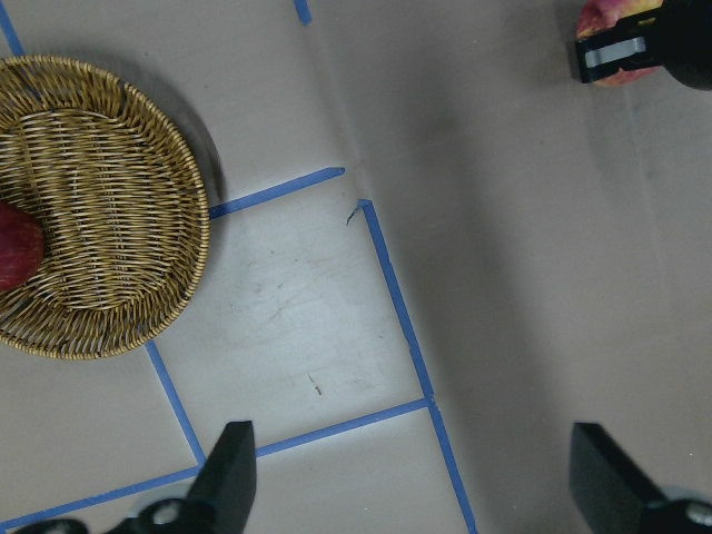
Question: Give the 3D distance separating the spot at column 381, row 505 and the spot at column 397, row 105.
1: 15.2 inches
2: 7.9 inches
3: 4.1 inches
Answer: 1

Question: Range to the spot at column 62, row 213?
1: 6.8 inches
2: 10.9 inches
3: 17.4 inches
4: 28.0 inches
Answer: 3

Question: what's the real distance the spot at column 219, row 225 to the spot at column 62, row 213
1: 2.6 inches
2: 10.8 inches
3: 5.2 inches
Answer: 3

Question: What depth would a depth sensor at the camera report for the spot at column 219, row 225?
1: 17.9 inches
2: 8.9 inches
3: 4.5 inches
Answer: 1

